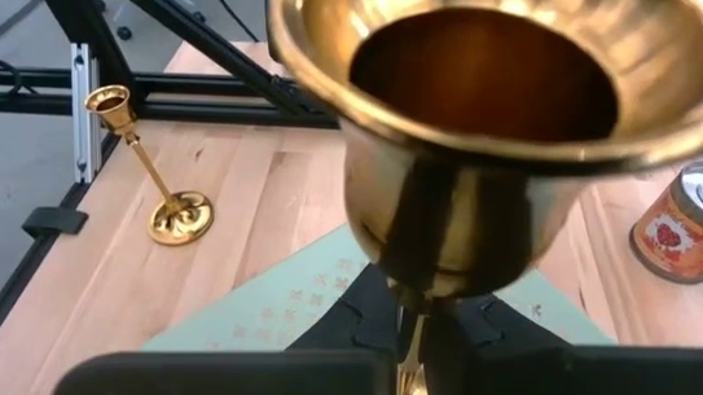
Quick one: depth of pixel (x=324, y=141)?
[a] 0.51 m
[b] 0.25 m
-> [a] 0.51 m
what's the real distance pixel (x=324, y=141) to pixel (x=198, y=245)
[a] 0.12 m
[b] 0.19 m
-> [b] 0.19 m
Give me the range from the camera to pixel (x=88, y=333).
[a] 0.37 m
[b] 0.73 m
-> [a] 0.37 m
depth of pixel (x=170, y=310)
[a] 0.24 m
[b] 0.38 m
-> [b] 0.38 m
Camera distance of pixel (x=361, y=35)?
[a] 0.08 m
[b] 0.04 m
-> [a] 0.08 m
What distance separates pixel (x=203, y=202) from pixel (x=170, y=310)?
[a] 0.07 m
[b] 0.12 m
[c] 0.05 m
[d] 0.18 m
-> [b] 0.12 m
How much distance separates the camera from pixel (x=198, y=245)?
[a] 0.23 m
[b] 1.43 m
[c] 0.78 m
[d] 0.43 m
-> [d] 0.43 m
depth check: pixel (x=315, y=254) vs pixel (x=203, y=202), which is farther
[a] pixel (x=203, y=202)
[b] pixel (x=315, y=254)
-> [a] pixel (x=203, y=202)
